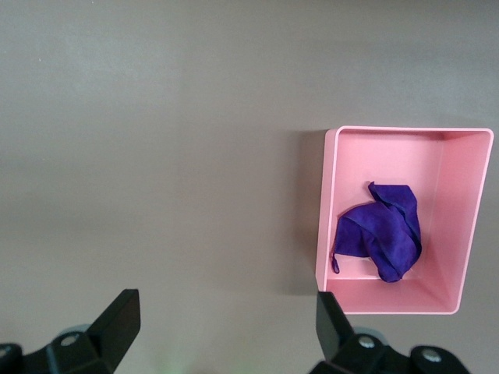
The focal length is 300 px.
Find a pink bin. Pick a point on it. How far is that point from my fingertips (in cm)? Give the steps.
Where the fingertips would meet: pixel (231, 298), depth ≈ 16.4 cm
Pink bin: pixel (442, 163), depth ≈ 57.0 cm
Ahead = object depth - fingertip depth = 57.0 - 16.4 = 40.6 cm
Right of the fingertips ≈ 37.4 cm
Down from the fingertips ≈ -10.7 cm
Straight-line distance = √(ahead² + right² + down²) = √(40.6² + 37.4² + (-10.7)²) = 56.2 cm
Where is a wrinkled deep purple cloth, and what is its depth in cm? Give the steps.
Location: (380, 230)
Opposite edges: (339, 223), (420, 237)
Span in pixels = √((420 - 339)² + (237 - 223)²) = 82 px
True span ≈ 16.0 cm
Distance from the camera = focal length · true span / span in pixels = 300 · 16.0 / 82 = 58.5 cm
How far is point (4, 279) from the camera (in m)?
0.61
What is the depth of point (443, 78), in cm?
53.6
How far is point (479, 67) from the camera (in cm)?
53.2
